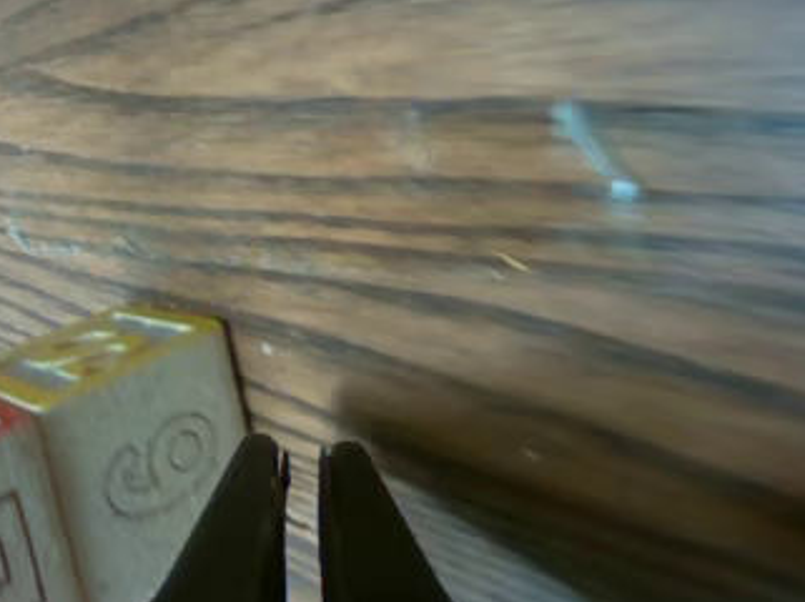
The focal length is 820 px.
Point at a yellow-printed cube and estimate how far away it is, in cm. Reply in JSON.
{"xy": [121, 382], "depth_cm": 10.5}
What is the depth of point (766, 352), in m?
0.066
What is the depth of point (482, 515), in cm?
9.2
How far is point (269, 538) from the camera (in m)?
0.071
